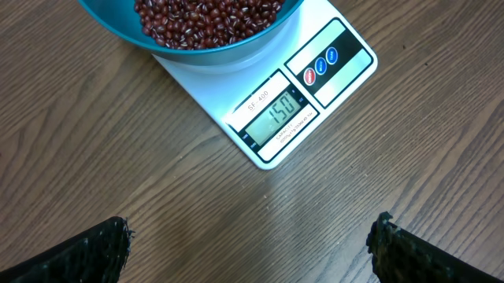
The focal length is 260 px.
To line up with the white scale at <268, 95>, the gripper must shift right.
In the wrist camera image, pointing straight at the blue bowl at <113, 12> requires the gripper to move up.
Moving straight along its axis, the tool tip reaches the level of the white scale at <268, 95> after fifteen centimetres.
